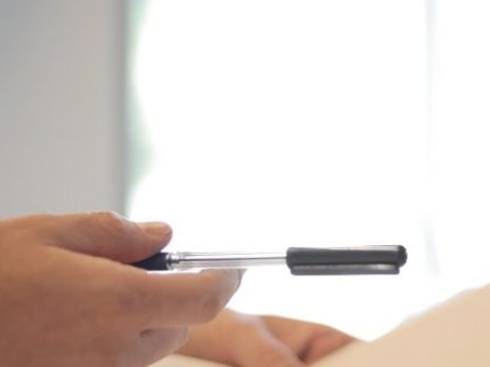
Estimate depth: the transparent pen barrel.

55 centimeters

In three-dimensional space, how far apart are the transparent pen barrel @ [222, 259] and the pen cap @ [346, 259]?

5 centimeters

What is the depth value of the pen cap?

55 centimeters

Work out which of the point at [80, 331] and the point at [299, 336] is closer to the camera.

the point at [80, 331]

